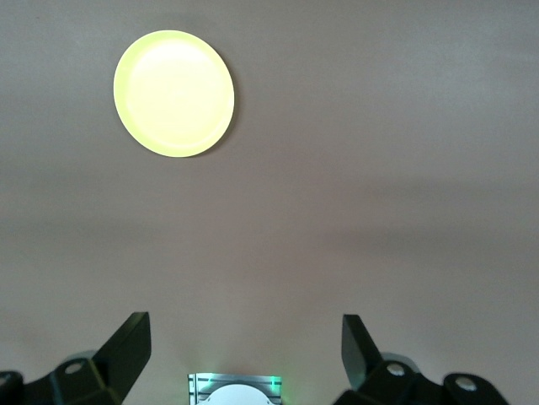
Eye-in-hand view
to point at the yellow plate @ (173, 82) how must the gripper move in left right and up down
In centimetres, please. 14 cm to the left, 21 cm up
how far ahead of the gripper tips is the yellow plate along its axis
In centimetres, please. 37 cm
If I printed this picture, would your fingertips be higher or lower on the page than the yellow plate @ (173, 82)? lower
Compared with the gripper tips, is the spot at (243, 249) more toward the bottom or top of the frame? top
